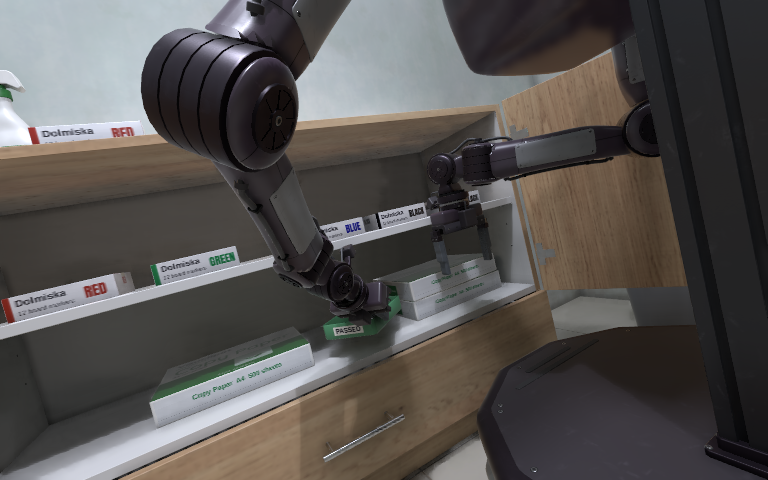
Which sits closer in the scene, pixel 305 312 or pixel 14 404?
pixel 14 404

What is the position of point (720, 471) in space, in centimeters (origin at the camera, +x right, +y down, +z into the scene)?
(31.5, 21.7, 32.4)

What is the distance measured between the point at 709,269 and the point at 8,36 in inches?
54.12

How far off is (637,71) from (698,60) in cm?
33.2

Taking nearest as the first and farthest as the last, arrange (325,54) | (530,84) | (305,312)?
(305,312)
(325,54)
(530,84)

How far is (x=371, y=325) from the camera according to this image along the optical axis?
2.317 ft

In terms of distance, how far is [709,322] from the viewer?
32.5cm

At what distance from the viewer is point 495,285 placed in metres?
0.998

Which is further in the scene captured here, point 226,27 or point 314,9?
point 314,9

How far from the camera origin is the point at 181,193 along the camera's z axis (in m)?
0.929

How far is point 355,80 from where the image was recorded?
119.9 cm

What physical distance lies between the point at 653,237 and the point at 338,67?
1029mm

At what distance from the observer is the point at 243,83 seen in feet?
0.766

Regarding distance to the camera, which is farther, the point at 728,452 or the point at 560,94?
the point at 560,94

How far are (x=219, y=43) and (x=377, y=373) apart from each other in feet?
2.074

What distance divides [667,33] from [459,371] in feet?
2.295

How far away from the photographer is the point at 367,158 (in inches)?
45.24

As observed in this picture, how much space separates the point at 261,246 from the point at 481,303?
637 mm

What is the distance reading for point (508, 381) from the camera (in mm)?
569

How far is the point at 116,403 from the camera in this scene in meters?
0.822

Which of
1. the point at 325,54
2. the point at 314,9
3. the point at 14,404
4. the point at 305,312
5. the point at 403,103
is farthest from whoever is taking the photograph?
the point at 403,103

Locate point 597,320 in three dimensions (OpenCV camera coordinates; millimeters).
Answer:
(823, 310, 1335)

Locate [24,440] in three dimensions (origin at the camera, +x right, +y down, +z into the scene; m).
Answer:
(-0.718, 0.400, 0.691)
